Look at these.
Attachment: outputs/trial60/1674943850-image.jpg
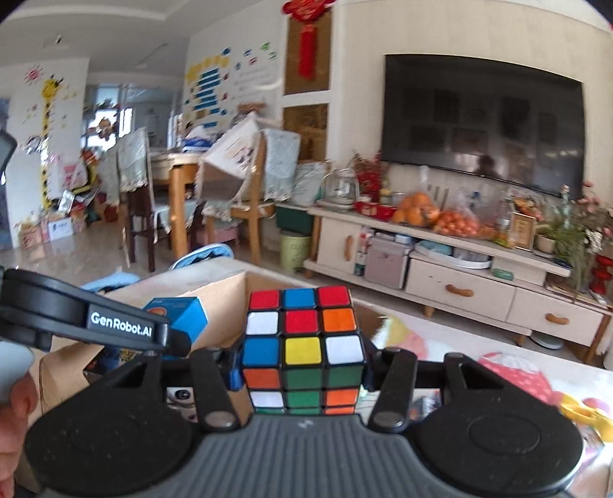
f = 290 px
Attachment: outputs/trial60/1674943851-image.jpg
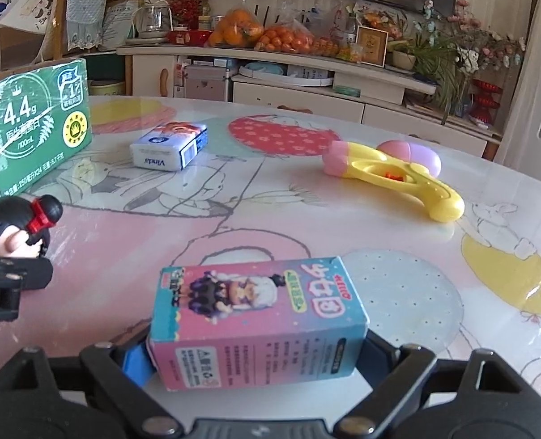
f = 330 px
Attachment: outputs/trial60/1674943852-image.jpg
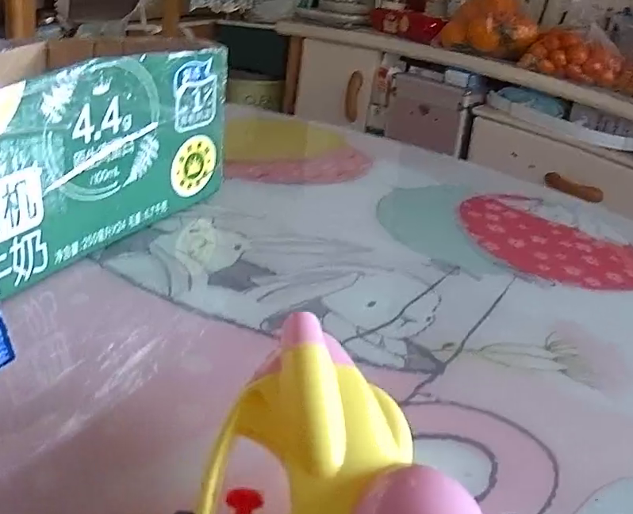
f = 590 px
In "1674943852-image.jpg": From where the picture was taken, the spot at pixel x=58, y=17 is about 1.61 m away.
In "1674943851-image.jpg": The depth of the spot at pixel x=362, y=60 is 1.34 m.
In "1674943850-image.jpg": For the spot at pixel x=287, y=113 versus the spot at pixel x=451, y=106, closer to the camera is the spot at pixel x=451, y=106.
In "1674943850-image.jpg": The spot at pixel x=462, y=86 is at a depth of 1.07 m.
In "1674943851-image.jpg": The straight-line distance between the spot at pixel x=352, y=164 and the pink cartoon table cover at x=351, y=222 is 0.06 m.
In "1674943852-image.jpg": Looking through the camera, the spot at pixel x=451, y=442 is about 0.19 m away.
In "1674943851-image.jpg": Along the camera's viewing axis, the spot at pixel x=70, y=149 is 0.29 m out.
